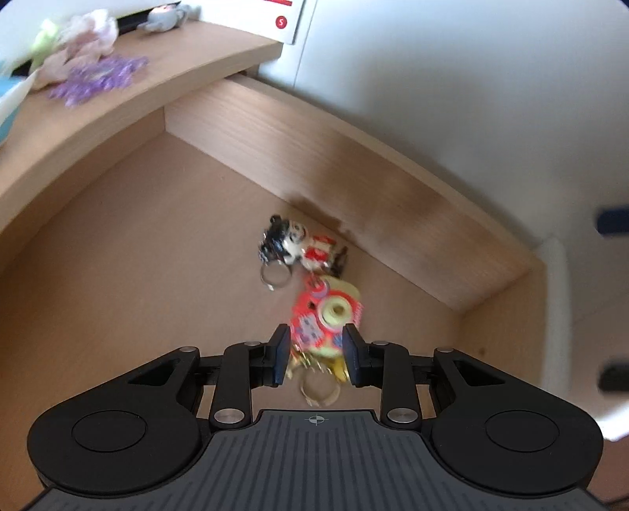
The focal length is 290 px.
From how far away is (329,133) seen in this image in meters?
0.233

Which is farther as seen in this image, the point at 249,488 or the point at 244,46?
the point at 244,46

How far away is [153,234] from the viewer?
0.812 feet

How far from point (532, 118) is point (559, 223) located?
0.092 m

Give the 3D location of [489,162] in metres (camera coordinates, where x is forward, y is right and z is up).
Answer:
(0.216, 0.154, 0.088)

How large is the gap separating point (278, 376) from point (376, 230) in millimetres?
200

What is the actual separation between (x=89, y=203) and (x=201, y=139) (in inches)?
5.72

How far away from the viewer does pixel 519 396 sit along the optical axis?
5.8cm

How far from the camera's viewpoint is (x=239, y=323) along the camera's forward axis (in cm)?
23.1

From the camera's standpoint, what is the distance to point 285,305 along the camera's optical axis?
0.248 metres

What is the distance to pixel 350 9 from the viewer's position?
7.95 inches

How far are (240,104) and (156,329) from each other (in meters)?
0.214

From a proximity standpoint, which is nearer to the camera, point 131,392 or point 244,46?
point 131,392

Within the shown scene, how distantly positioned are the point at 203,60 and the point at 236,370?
0.749ft

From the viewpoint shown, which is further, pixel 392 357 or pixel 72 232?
pixel 72 232

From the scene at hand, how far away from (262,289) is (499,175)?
9.16 inches

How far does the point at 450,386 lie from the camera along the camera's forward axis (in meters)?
0.071

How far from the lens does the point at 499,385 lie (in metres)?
0.064

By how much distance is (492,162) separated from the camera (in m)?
0.214

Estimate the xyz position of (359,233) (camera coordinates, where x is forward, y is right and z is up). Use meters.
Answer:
(0.286, 0.045, 0.028)

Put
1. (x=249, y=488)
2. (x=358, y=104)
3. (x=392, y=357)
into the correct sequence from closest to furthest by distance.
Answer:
(x=249, y=488)
(x=392, y=357)
(x=358, y=104)

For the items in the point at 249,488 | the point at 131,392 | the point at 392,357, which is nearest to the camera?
the point at 249,488

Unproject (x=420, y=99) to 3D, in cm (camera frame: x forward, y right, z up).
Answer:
(22.9, 9.7, 14.9)
